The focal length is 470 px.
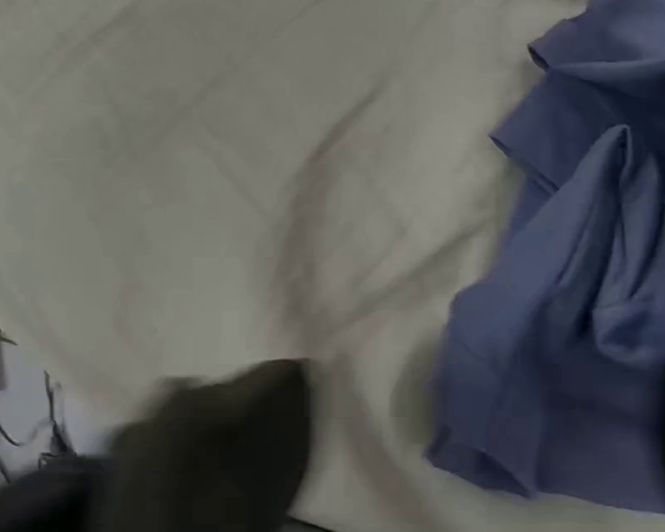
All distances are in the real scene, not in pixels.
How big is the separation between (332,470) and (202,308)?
0.065 metres

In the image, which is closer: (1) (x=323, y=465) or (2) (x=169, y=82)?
(1) (x=323, y=465)

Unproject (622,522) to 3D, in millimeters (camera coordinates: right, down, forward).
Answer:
(91, 99, 134)

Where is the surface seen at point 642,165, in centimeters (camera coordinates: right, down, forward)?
(11.3, -3.4, 14.5)

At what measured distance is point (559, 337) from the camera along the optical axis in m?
0.142

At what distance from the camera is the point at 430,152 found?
16.0 cm

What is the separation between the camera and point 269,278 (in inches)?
6.20

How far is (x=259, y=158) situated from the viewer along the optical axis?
0.544 ft

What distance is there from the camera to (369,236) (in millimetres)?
157

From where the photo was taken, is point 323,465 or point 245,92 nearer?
point 323,465

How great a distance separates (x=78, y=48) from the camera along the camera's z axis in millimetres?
183

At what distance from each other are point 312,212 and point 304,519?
0.330 feet

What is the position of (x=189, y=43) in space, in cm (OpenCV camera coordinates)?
(-6.4, -8.5, 17.8)

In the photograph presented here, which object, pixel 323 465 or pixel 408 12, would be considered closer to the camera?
pixel 323 465

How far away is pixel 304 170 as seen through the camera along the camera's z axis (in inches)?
6.44

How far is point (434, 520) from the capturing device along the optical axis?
0.141 metres

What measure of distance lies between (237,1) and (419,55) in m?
0.083

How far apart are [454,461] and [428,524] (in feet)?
0.084

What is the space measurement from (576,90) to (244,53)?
0.131 metres

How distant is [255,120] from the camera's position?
168 millimetres
